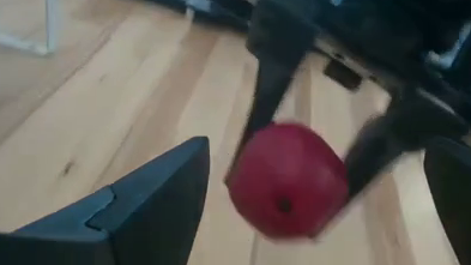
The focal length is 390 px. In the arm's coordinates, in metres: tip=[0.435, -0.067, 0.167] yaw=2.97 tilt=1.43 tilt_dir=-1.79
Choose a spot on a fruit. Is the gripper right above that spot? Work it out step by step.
Fruit: pixel (287, 180)
Spot straight below the gripper: below the image
Error right in the image ≈ -0.002 m
Error up in the image ≈ 0.018 m
Image right, in the arm's axes = (cos(yaw), sin(yaw)) = (cos(2.97), sin(2.97)) = (-0.985, 0.171)
Image up, in the arm's axes = (-sin(yaw), cos(yaw)) = (-0.171, -0.985)
Move = error right × image right + error up × image up = -0.002 × (-0.985, 0.171) + 0.018 × (-0.171, -0.985) = (-0.001, -0.018) m
Goal = tip + move = (0.435, -0.067) + (-0.001, -0.018) = (0.434, -0.085) m
Length of the move = √((-0.001)² + (-0.018)²) = 0.018 m
Lined up (within 0.02 m)? 0.018 < 0.02, so yes
